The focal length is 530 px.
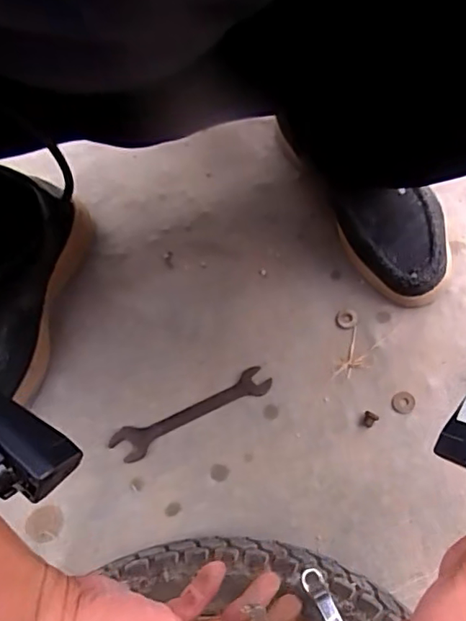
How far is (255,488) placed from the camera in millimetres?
482

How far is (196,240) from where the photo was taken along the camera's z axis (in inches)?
23.70

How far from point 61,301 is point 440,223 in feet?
1.29

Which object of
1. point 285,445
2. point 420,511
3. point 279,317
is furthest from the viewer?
point 279,317

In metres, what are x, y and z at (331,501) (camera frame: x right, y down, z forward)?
(0.093, 0.180, 0.468)

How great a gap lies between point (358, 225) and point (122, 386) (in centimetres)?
27.9

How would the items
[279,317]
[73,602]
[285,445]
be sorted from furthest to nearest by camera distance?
[279,317]
[285,445]
[73,602]

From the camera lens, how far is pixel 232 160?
2.122 ft

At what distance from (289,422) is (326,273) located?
0.16 meters

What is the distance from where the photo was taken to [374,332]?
0.53 meters

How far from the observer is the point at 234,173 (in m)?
0.64

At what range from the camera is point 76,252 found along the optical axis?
2.031 ft

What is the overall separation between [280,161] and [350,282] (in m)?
0.17

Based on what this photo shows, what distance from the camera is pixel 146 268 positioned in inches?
23.52

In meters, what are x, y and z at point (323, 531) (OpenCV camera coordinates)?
(0.083, 0.205, 0.459)

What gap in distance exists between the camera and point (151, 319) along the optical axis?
570mm

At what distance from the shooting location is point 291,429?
1.650 feet

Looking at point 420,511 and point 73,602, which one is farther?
point 420,511

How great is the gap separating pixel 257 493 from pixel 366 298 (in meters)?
0.23

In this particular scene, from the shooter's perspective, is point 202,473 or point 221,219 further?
point 221,219

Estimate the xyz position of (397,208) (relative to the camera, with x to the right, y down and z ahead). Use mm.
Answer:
(164, -96, 536)

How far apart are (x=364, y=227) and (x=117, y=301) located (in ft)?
0.85

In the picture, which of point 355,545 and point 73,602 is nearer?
point 73,602
